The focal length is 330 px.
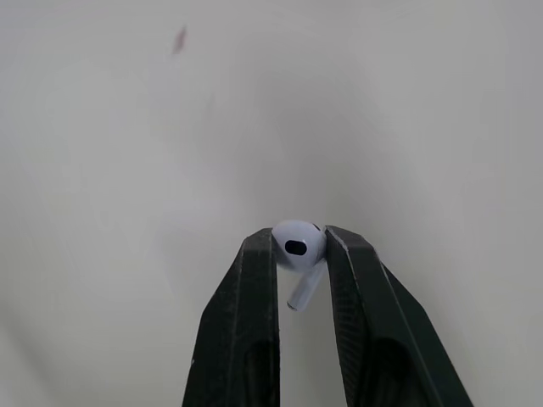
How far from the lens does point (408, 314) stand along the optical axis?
0.209 feet

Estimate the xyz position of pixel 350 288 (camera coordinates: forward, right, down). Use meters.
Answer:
(0.072, 0.017, 0.018)

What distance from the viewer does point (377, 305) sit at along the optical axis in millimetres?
65

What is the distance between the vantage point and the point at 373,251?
7.9cm

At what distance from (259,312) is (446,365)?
0.04 metres

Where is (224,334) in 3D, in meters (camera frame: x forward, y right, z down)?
(0.063, -0.009, 0.024)

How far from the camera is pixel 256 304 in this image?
6.6 centimetres

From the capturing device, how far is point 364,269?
0.238 feet

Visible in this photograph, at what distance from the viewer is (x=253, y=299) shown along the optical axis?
68 mm

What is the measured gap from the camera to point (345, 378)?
7.4 cm

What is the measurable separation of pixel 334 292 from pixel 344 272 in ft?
0.03

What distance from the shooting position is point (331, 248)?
3.65 inches

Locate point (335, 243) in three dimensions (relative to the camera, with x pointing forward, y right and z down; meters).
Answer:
(0.088, 0.017, 0.010)

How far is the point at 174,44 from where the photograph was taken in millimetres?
140
